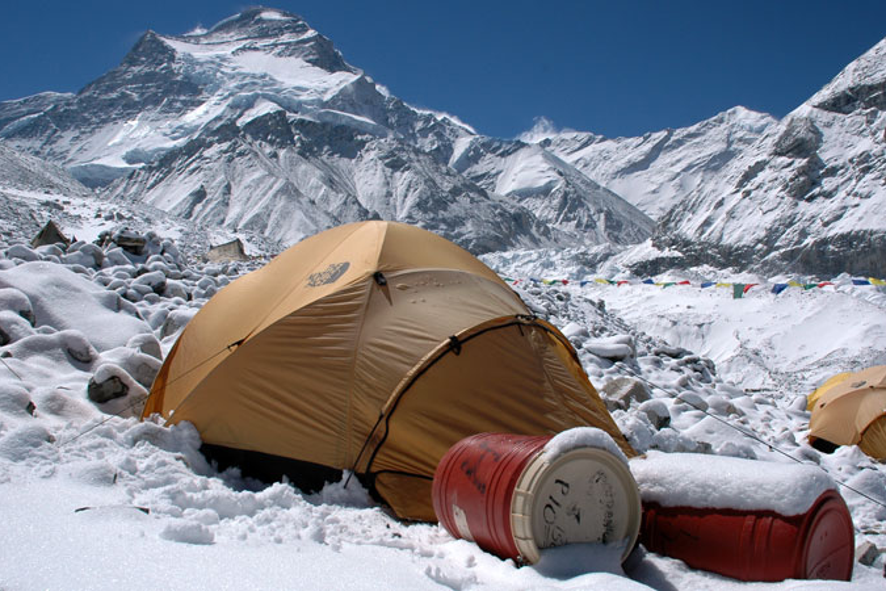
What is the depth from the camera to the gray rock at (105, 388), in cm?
516.0
